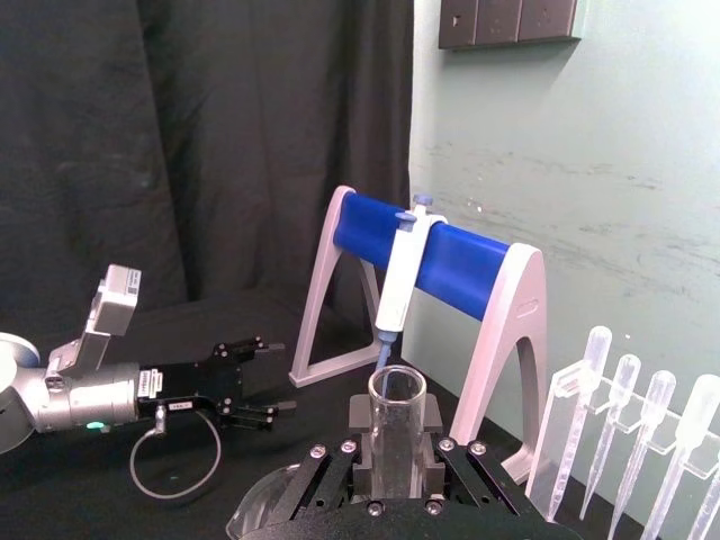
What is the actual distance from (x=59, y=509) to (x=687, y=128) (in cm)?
85.0

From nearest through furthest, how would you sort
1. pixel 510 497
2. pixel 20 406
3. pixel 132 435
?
pixel 510 497, pixel 20 406, pixel 132 435

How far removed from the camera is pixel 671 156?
23.39 inches

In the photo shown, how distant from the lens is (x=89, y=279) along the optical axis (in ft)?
2.443

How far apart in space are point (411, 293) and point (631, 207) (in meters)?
0.424

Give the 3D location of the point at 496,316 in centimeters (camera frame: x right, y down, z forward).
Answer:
(11.2, 3.7, 36.1)

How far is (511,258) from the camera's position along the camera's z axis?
0.355m

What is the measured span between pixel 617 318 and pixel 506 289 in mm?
452

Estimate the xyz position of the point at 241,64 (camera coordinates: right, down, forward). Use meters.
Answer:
(-0.202, -0.354, 0.755)

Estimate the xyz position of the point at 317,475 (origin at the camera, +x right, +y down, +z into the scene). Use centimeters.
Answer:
(-1.2, 5.9, 12.6)

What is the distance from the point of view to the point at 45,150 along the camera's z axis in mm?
648

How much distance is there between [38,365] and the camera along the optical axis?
43.1cm

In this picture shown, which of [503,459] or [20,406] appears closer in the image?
[20,406]

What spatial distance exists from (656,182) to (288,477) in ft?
2.016

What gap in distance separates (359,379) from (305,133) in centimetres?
48.1

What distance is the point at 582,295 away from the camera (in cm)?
73.6

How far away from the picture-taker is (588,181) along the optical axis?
0.689 m

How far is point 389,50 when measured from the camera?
0.838 m

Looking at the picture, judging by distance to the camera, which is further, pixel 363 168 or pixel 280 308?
pixel 363 168

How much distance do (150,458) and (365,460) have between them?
0.453m

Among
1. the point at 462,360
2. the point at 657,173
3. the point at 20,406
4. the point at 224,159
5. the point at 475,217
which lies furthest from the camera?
the point at 462,360

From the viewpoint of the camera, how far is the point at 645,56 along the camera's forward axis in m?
0.593
